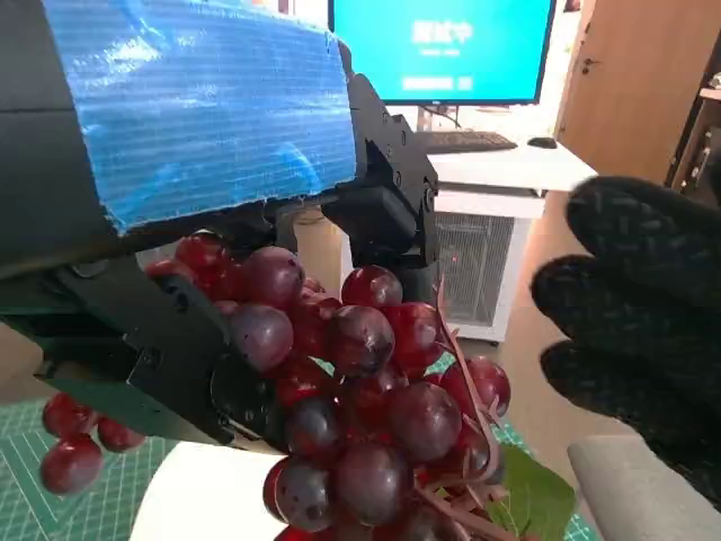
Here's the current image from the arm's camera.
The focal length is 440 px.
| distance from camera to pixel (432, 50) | 51.0 inches |
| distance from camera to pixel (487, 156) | 53.1 inches |
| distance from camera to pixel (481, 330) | 73.3 inches |
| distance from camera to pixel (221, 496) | 11.8 inches |
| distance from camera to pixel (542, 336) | 75.7 inches |
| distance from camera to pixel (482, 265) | 68.4 inches |
